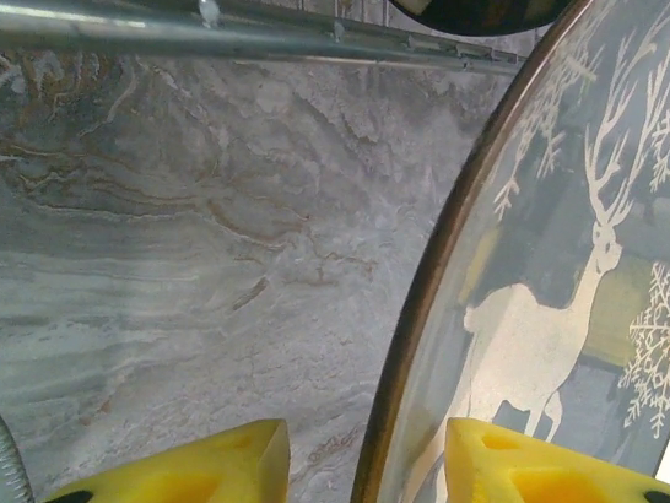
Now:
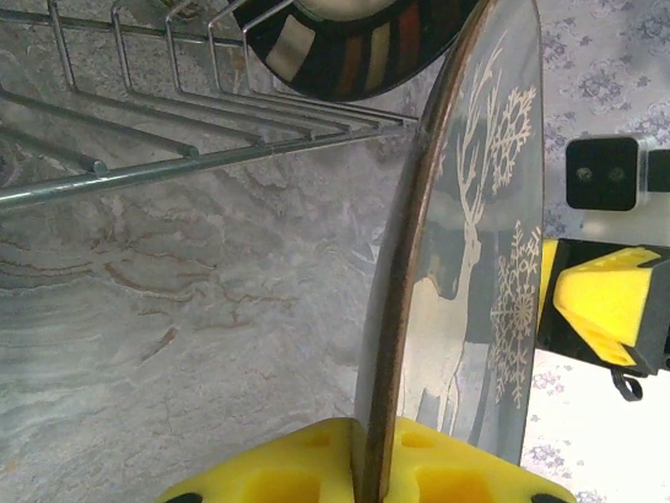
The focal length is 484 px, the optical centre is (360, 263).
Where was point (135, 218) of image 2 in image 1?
[239, 154]
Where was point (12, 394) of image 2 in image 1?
[113, 329]
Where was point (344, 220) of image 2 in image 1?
[425, 186]
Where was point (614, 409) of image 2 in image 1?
hidden
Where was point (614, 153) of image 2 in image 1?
moved
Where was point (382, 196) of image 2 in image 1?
[460, 166]
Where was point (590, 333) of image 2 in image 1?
moved
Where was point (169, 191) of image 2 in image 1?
[273, 130]
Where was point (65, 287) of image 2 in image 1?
[169, 220]
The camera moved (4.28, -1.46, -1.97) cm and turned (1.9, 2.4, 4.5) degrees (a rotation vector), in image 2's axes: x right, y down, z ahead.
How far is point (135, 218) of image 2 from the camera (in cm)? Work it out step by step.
In image 1: (239, 154)
Lens distortion: small
With the camera's turn undone = (239, 154) rotated by (-1.9, -2.4, -4.5) degrees = (210, 180)
Shift in x = 210 - 135 = 75 px
Pixels from centre = 210 - 360 = -150 px
Depth = (focal length * move right - pixels from centre * move ahead) / shift = (484 * 4.28 - (-150) * (-1.97)) / 75 = (2071.52 - 295.5) / 75 = 1776.02 / 75 = 23.7 cm
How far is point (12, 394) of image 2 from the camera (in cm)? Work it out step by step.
In image 1: (113, 329)
Lens distortion: small
With the camera's turn undone = (113, 329) rotated by (-1.9, -2.4, -4.5) degrees = (92, 368)
Shift in x = 92 - 12 = 80 px
Pixels from centre = 92 - 360 = -268 px
Depth = (focal length * move right - pixels from centre * move ahead) / shift = (484 * 4.28 - (-268) * (-1.97)) / 80 = (2071.52 - 527.96) / 80 = 1543.56 / 80 = 19.3 cm
